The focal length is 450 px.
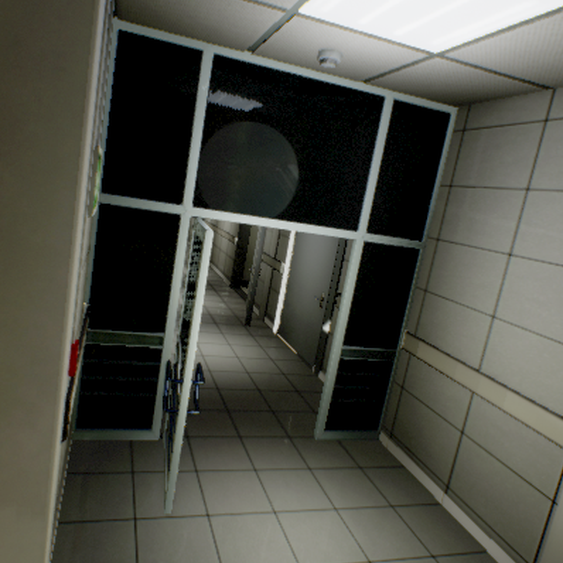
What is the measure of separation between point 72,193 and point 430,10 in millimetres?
2010

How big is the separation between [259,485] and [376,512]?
924 mm

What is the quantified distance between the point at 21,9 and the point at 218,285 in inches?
372

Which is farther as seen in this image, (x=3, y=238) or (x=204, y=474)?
(x=204, y=474)

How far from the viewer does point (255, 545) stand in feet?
9.84

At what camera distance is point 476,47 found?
9.02 feet

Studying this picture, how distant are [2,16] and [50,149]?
407 millimetres

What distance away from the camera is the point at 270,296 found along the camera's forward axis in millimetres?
8165

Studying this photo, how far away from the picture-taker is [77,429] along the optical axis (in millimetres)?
3691

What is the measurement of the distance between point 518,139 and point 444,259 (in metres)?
1.12

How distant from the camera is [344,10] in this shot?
97.5 inches

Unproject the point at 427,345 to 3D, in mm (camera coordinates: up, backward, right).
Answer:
(-577, -4199, 1291)

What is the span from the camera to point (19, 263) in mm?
1481

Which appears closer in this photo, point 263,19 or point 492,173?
point 263,19

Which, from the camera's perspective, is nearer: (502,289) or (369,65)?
(369,65)

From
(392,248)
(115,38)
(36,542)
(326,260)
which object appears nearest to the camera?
(36,542)

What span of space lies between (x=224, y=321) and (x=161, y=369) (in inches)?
158

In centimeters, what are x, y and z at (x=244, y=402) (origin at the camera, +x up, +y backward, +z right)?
(-133, -498, -43)

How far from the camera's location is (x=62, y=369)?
1.62 meters

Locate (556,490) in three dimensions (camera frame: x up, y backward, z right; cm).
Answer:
(-132, -305, 172)

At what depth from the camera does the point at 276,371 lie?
6.06 m

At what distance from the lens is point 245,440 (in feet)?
13.8

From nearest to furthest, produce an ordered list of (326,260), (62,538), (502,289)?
(62,538)
(502,289)
(326,260)
